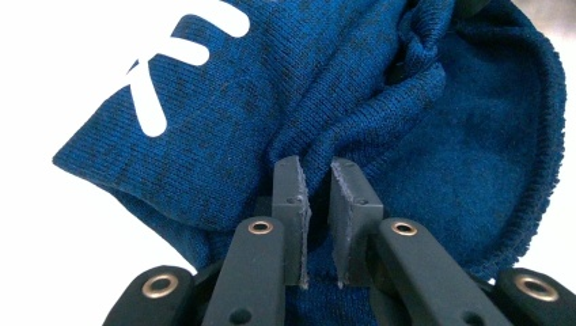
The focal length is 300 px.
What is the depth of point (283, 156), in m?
0.106
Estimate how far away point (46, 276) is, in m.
0.126
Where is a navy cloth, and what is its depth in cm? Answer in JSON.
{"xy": [447, 129], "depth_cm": 13.0}
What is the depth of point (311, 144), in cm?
10.3
